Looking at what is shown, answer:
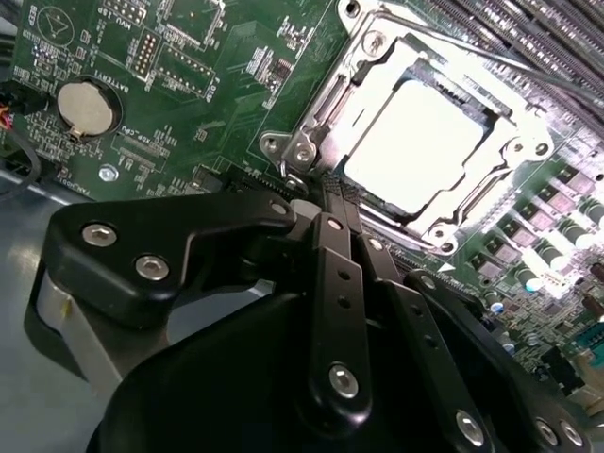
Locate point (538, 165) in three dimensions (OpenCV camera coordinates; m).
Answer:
(0.099, -0.024, 0.154)

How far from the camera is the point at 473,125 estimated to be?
0.137 meters

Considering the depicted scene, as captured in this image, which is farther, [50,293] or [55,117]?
[55,117]

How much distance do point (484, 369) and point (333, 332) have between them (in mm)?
44

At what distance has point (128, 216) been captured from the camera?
0.083 meters

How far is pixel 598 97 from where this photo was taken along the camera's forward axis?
13.8 cm

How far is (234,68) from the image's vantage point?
13.6 cm

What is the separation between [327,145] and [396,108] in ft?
0.093

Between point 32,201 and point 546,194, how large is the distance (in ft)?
0.696

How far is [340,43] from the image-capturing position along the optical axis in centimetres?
13.1

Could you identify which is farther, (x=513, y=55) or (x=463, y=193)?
(x=463, y=193)

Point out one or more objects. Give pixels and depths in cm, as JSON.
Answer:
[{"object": "pale silver square cpu", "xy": [425, 137], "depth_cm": 14.0}, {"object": "green motherboard", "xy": [190, 85], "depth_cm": 13.9}]

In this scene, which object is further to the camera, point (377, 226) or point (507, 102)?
point (377, 226)

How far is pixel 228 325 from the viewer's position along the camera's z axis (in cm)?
7.4

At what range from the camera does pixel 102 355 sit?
66 millimetres

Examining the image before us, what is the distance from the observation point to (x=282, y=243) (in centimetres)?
10.9

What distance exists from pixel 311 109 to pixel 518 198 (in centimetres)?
9.9

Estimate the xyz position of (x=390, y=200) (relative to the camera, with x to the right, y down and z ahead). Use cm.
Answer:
(3.7, -1.0, 15.4)
